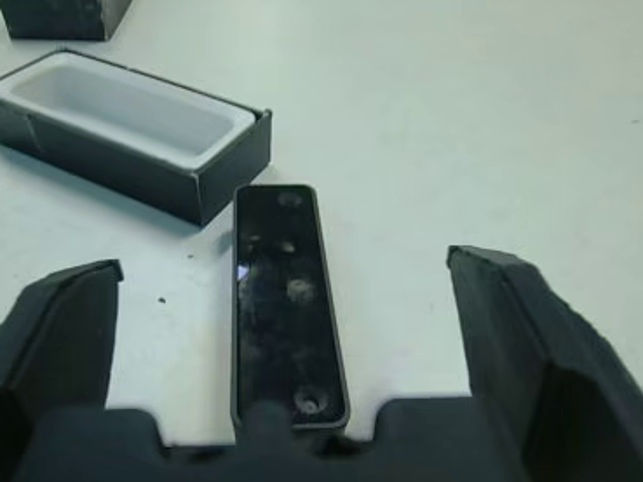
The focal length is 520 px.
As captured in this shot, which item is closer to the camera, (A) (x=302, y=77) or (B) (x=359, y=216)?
(B) (x=359, y=216)

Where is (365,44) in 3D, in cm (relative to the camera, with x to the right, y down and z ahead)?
(2.3, -10.8, 30.0)

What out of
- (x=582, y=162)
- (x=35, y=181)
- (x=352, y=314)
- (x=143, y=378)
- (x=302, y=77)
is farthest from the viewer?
(x=302, y=77)

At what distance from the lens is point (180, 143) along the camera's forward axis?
19.3 cm

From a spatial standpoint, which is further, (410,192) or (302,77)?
(302,77)

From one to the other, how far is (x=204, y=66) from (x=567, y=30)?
214mm

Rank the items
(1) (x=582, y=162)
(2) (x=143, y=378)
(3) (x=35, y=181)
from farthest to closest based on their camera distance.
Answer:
(1) (x=582, y=162), (3) (x=35, y=181), (2) (x=143, y=378)

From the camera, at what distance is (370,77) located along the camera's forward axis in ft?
0.89

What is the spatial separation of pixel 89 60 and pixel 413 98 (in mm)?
146

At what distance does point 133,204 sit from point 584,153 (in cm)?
18.5

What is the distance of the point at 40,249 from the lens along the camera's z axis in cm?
16.3

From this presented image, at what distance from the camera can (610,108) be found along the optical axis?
0.854 ft

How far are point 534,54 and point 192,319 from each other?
0.25 meters

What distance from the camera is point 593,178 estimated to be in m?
0.22

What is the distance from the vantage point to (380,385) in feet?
0.46

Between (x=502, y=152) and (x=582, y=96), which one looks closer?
(x=502, y=152)

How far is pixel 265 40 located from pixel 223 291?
7.30 inches

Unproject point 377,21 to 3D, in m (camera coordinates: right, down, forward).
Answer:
(0.032, -0.129, 0.323)

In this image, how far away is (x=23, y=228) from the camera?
17.0 centimetres

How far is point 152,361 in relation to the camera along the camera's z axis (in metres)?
0.14

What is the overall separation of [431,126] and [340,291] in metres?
0.11

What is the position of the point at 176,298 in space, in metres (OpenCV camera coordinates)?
(-0.044, 0.018, 0.154)

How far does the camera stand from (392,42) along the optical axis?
30.4 centimetres
